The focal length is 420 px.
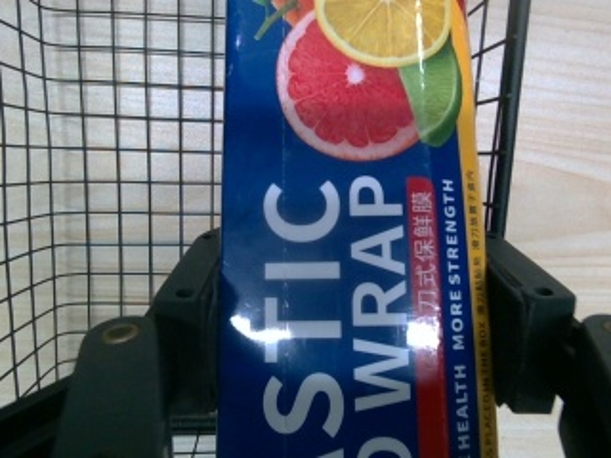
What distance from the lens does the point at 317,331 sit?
0.071 meters

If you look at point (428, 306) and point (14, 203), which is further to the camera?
point (14, 203)

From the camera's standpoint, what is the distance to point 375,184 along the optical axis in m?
0.073

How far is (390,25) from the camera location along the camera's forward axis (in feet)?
0.245

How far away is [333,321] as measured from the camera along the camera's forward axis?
7.1 cm

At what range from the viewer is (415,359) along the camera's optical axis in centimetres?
7.1

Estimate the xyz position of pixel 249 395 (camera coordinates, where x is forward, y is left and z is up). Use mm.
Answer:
(71, 10, -29)

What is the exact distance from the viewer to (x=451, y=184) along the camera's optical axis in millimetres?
74

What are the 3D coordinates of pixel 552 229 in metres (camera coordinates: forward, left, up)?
(0.189, -0.113, 0.000)

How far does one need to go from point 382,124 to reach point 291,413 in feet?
0.172

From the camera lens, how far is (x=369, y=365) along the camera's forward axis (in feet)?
0.231

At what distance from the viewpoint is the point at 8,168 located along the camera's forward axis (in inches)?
6.34

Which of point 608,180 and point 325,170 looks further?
point 608,180

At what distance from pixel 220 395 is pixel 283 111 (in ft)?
0.167

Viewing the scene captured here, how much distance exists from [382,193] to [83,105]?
14.2 centimetres

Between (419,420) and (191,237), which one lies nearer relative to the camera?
(419,420)

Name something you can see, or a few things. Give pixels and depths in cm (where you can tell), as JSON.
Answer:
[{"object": "basket mesh", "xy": [73, 172]}, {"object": "plastic wrap box", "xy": [350, 237], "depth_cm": 7.2}]

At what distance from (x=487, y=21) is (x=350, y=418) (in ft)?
0.560
